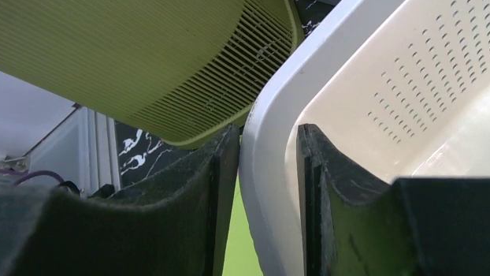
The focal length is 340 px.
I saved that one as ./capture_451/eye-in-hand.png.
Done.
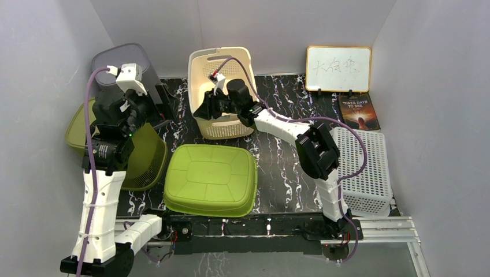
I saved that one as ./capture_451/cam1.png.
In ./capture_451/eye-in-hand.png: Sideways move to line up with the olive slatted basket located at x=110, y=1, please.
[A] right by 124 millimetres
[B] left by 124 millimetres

[B] left by 124 millimetres

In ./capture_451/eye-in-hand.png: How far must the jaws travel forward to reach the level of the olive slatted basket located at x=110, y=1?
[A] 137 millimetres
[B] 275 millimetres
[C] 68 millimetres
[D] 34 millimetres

[A] 137 millimetres

